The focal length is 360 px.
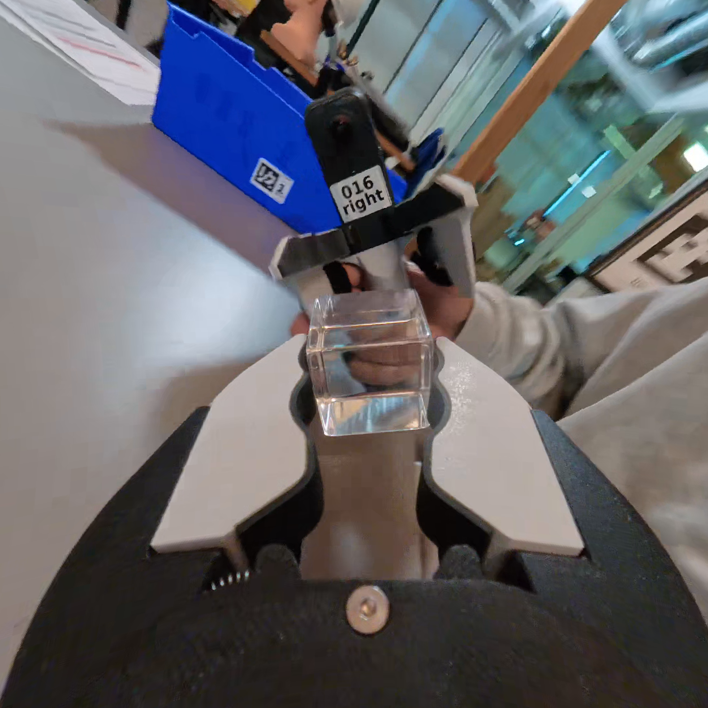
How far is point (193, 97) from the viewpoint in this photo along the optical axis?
14.78 inches

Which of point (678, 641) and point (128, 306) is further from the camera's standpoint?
point (128, 306)

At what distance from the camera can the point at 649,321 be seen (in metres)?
0.31

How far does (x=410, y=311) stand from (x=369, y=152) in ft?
0.61

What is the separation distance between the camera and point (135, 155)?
13.11 inches

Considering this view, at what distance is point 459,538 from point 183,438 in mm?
64

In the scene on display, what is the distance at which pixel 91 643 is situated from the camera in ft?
0.17

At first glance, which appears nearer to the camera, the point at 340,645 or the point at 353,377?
the point at 340,645

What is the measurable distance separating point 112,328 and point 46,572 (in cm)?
11.4

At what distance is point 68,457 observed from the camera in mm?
139

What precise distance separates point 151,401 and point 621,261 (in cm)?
92.0

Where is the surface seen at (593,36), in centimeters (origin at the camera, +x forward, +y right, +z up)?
(214.4, 144.8, 190.8)

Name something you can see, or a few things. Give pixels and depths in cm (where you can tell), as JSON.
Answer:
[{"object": "grey table", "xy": [60, 305], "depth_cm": 18.3}, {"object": "paper sheet", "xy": [50, 22], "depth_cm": 42.4}, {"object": "blue bin", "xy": [222, 119], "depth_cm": 38.2}, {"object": "clear glass-like cube", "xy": [369, 366]}]

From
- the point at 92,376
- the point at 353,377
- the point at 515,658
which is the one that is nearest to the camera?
the point at 515,658

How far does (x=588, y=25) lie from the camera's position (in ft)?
6.97

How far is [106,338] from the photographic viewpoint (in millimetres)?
186

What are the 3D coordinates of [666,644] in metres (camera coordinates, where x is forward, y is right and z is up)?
(0.046, 0.043, -0.040)

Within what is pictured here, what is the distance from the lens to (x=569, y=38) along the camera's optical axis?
2.16 m
